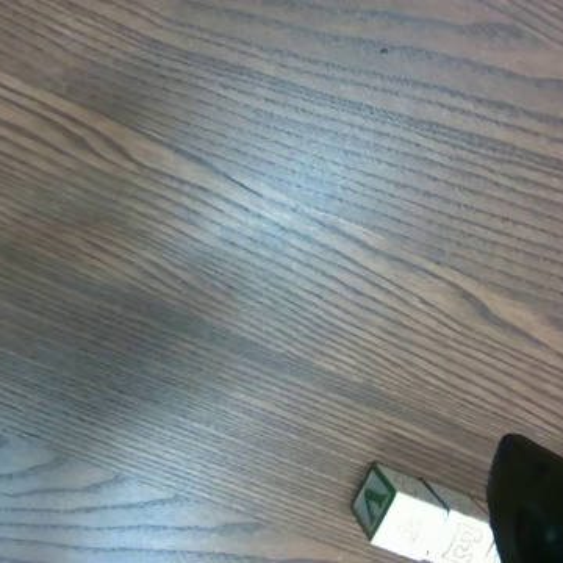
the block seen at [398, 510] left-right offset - right by 0.089 meters
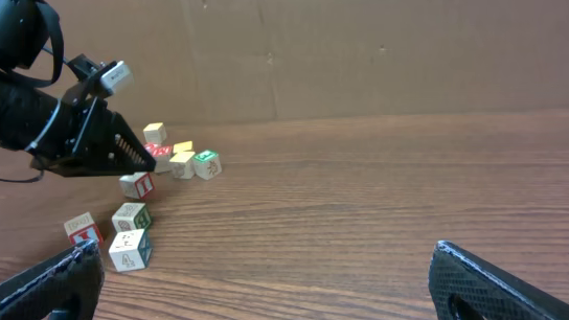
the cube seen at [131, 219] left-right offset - left by 0.154 meters
